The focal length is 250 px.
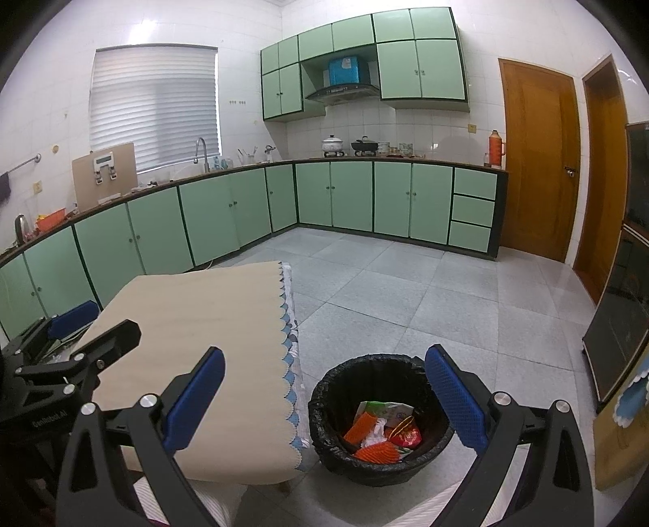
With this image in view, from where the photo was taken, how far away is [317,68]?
7.261 ft

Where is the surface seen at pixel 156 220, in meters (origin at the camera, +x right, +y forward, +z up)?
(-1.233, 1.486, 0.406)

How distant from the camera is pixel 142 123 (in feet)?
4.867

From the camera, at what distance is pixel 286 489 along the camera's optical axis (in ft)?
1.689

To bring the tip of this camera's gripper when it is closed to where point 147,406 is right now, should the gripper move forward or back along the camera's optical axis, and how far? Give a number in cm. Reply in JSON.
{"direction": "back", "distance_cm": 6.8}

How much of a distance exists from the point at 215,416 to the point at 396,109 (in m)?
2.897

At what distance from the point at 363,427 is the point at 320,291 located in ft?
3.424

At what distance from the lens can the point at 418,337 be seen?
1.121m

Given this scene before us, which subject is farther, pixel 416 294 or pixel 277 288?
pixel 416 294

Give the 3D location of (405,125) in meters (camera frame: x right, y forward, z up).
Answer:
(0.856, 2.221, 1.611)

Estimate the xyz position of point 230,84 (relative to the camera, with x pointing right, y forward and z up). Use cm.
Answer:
(-109.4, 208.0, 220.7)

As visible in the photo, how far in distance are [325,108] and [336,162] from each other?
1025 mm

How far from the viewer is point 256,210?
7.506 ft

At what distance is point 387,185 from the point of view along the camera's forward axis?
211.1 cm

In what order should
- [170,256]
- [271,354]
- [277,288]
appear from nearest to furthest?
[271,354]
[277,288]
[170,256]

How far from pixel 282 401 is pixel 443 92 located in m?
2.364

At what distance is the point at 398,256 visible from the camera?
1.994 m

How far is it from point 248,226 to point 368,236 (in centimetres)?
118.6

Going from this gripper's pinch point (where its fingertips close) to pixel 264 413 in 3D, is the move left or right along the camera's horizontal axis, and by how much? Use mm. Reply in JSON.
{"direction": "left", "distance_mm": 80}

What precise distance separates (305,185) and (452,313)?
2.036 m

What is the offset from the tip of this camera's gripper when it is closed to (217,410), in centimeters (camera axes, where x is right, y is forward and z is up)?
(-14.9, 15.3, -14.7)

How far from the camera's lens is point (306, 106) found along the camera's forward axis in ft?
7.650

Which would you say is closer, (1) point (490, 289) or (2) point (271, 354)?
(2) point (271, 354)

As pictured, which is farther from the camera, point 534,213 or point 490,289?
point 534,213

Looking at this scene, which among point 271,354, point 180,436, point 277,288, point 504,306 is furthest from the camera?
point 504,306

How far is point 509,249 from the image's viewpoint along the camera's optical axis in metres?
2.070

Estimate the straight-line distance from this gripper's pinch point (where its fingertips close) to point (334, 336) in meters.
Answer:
1.088
